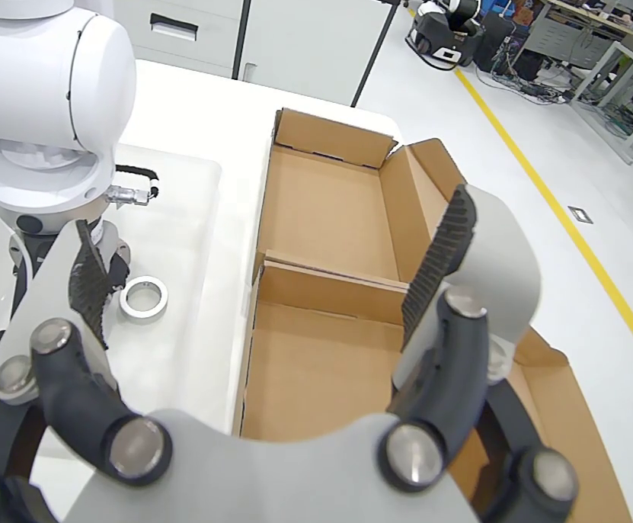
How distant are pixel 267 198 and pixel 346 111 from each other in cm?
36.0

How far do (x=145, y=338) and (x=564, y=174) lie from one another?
9.889 feet

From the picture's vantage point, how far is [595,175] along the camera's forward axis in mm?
2736

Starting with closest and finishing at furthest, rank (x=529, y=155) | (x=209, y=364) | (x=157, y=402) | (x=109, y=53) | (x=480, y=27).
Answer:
(x=109, y=53) → (x=157, y=402) → (x=209, y=364) → (x=529, y=155) → (x=480, y=27)

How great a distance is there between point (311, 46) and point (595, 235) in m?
2.13

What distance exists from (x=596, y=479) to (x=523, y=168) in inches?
95.72

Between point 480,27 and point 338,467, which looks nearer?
point 338,467

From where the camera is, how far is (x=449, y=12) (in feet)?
10.28

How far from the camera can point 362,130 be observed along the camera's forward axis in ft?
2.04

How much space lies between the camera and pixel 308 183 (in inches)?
23.18

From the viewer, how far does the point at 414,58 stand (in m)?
3.23

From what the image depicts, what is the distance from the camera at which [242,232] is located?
491 mm

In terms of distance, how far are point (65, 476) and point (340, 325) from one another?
29.1 cm

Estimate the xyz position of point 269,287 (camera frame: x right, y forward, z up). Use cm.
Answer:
(-5.7, 41.7, -2.9)

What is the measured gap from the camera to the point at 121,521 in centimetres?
5.5

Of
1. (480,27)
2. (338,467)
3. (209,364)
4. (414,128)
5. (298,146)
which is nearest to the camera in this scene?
(338,467)

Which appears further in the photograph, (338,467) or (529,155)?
(529,155)

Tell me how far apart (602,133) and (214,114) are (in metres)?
4.02

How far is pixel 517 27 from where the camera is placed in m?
3.43

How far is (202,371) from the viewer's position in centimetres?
37.6

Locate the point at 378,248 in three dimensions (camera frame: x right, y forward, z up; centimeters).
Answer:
(8.6, 55.3, 2.0)

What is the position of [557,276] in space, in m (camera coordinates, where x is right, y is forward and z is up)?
(1.165, 1.890, -0.072)

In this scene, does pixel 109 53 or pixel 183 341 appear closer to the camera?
pixel 109 53
